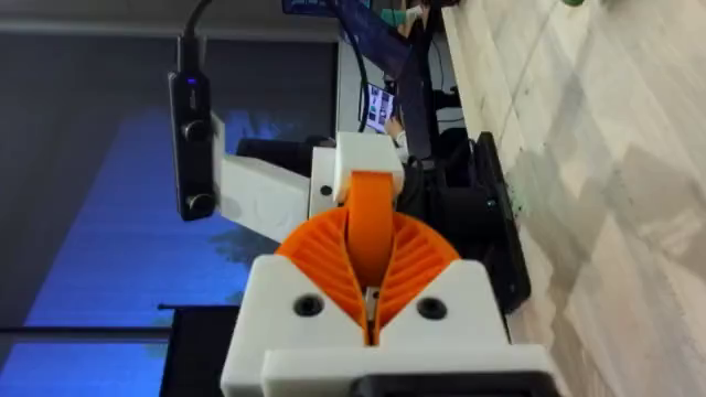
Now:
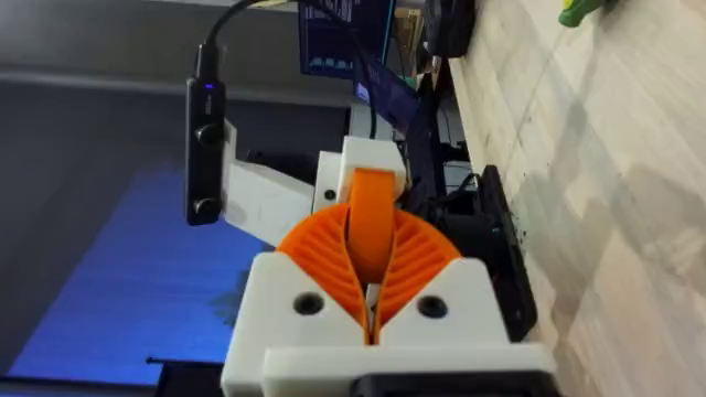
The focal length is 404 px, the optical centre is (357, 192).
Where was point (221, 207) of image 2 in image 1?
[215, 202]
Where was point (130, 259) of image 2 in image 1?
[128, 213]
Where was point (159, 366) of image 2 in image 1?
[171, 312]
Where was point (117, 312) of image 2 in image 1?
[123, 265]
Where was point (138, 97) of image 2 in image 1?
[111, 42]
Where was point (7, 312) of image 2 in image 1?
[15, 271]
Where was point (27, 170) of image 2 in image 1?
[6, 128]
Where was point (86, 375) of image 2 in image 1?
[103, 324]
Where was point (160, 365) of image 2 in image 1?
[172, 311]
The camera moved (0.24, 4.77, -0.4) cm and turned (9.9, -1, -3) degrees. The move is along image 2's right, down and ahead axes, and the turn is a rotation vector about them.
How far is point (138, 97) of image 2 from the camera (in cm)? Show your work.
Match in image 1: (111, 42)
Lens distortion: small
Corrected for the turn = (111, 42) rotated by (-9.9, 1, 3) degrees = (138, 107)
Disparity in y = 107 - 97 = 10 px
Pixels from centre = 107 - 192 = -85 px
Depth = (focal length * move down - pixels from centre * move ahead) / disparity = (404 * 4.77 - (-85) * (-0.4)) / 10 = (1927.08 - 34) / 10 = 1893.08 / 10 = 189.3 cm
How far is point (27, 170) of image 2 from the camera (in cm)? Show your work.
Match in image 1: (6, 128)
Lens distortion: small
Corrected for the turn = (6, 128) rotated by (-9.9, 1, 3) degrees = (25, 181)
Disparity in y = 181 - 170 = 11 px
Pixels from centre = 181 - 192 = -11 px
Depth = (focal length * move down - pixels from centre * move ahead) / disparity = (404 * 4.77 - (-11) * (-0.4)) / 11 = (1927.08 - 4.4) / 11 = 1922.68 / 11 = 174.8 cm
